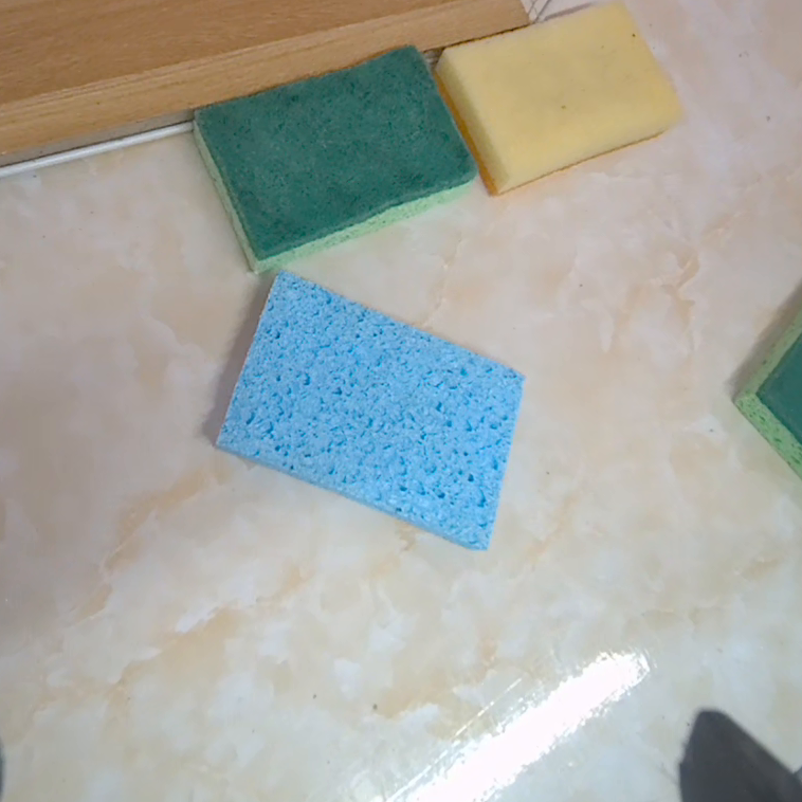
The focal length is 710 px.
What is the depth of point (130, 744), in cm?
25.5
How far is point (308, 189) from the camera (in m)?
0.31
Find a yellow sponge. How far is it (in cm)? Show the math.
Pixel: (562, 92)
Edges: (533, 24), (584, 160)
Span in pixels = √((584 - 533)² + (160 - 24)²) = 145 px
Actual span ≈ 7.1 cm
Distance from the camera = focal length · actual span / span in pixels = 710 · 7.1 / 145 = 34.8 cm
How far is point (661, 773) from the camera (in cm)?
29.4
